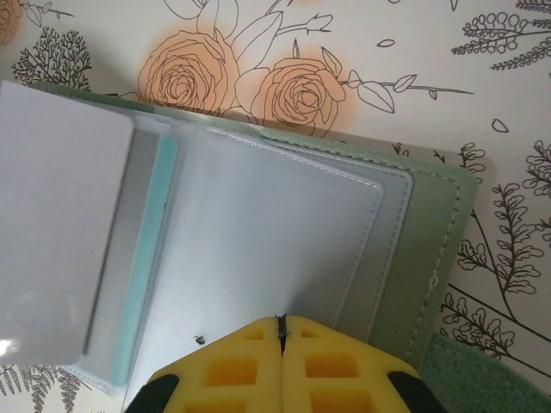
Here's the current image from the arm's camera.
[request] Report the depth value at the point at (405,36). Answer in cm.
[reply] 8.9 centimeters
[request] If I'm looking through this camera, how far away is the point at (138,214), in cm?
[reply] 10.9 centimeters
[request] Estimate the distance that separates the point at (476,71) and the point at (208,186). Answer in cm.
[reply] 7.8 centimeters
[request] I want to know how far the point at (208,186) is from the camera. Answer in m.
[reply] 0.101 meters
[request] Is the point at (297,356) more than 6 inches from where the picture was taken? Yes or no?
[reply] no
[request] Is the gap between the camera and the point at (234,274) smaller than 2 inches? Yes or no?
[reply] no
